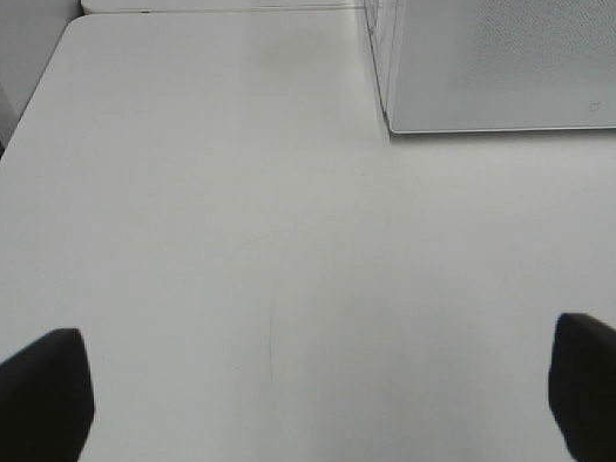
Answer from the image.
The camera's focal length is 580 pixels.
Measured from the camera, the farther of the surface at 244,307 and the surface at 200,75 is the surface at 200,75.
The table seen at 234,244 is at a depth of 46 centimetres.
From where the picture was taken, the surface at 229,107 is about 57 centimetres away.
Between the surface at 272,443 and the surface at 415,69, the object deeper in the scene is the surface at 415,69.
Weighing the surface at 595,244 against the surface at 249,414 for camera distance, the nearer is the surface at 249,414.
